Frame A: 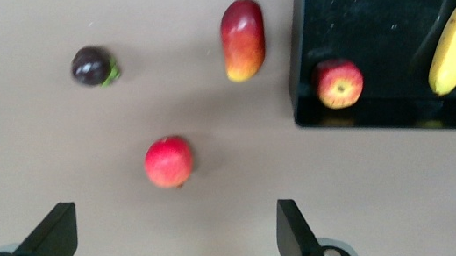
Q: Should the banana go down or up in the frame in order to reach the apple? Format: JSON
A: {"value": "down"}
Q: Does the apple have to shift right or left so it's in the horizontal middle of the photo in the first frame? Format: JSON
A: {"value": "left"}
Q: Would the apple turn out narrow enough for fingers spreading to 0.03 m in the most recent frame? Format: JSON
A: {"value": false}
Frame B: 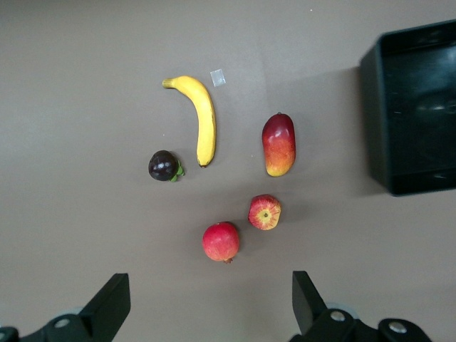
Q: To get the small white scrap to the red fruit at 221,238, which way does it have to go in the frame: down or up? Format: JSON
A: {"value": "down"}
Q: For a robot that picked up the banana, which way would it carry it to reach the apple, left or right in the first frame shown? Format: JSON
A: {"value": "left"}
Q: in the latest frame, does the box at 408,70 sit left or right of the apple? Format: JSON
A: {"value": "right"}
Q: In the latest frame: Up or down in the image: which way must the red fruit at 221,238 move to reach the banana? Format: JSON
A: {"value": "up"}
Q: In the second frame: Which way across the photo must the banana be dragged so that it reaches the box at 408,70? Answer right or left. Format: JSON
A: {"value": "right"}
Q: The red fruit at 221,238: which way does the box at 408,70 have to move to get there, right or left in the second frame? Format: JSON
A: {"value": "left"}
